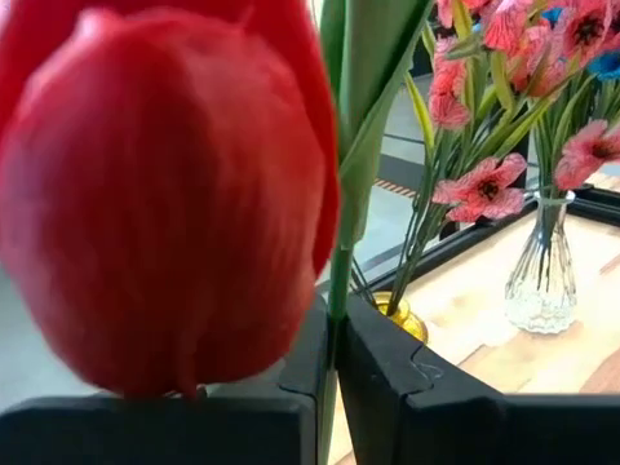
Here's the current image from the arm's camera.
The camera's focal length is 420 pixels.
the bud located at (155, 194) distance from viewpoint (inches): 1.8
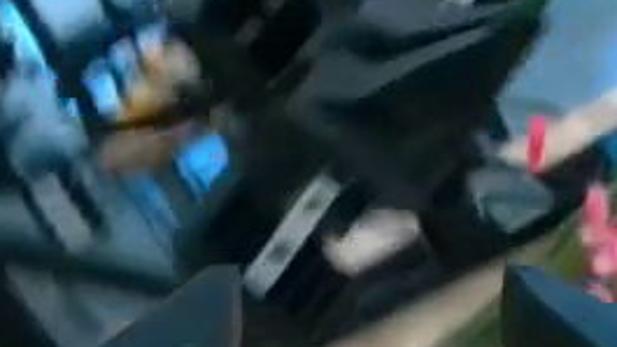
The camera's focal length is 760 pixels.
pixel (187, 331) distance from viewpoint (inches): 3.2
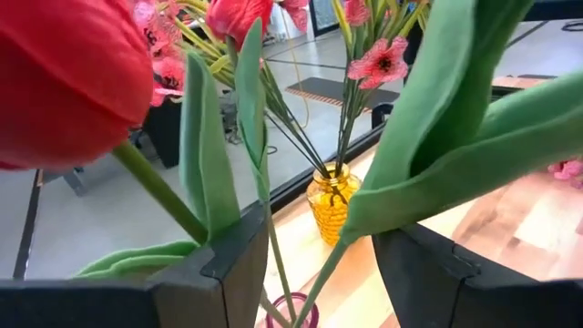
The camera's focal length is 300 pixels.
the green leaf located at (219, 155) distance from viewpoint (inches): 3.3
